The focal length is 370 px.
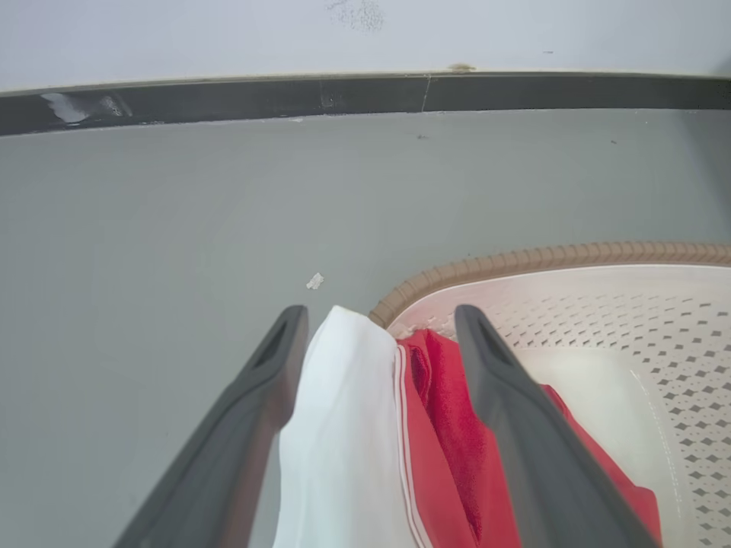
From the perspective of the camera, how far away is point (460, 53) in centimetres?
33.5

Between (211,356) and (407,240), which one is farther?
(407,240)

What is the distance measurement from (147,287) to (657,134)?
53.4cm

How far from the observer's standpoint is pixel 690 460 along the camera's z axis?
0.821ft

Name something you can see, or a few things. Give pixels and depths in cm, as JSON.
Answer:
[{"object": "small white scrap", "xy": [315, 281], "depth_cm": 31.0}, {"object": "pale wall", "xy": [391, 30], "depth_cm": 31.1}]

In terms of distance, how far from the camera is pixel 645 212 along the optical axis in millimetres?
351

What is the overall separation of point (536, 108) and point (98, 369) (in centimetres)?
46.6

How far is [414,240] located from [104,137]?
0.30m

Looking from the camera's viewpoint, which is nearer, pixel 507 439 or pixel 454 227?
pixel 507 439

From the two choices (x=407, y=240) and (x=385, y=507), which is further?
(x=407, y=240)

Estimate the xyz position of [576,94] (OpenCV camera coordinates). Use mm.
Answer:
(227, -194, 378)

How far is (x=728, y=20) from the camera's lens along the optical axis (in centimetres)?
30.5

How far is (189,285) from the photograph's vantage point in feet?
0.99

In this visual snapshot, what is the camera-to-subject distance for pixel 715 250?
6.69 inches

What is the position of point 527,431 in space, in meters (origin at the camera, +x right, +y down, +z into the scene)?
(0.029, 0.028, 0.065)

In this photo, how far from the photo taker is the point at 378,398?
144mm

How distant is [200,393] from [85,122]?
274 mm

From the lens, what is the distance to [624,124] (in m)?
0.39
